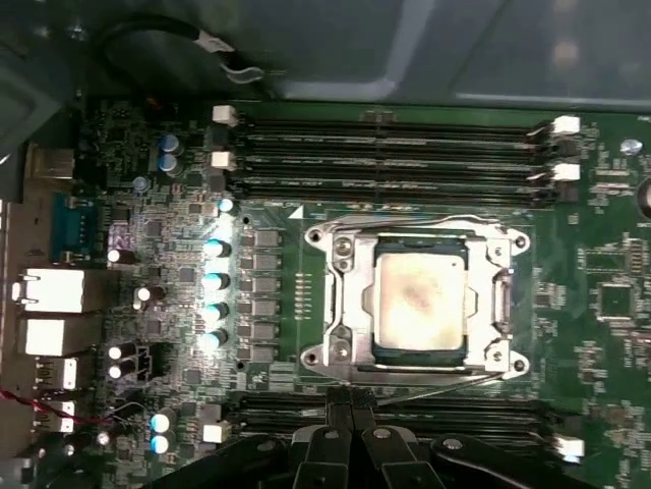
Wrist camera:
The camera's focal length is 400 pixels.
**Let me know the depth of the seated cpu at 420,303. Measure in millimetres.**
approx. 175 mm

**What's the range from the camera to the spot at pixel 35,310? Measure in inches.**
approx. 6.1 in

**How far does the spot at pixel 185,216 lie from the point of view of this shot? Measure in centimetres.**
approx. 18.6 cm

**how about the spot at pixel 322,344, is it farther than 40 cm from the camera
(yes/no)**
no

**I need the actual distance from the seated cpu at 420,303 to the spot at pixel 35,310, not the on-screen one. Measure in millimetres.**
approx. 156 mm

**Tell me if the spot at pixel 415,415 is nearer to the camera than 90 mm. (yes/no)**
no

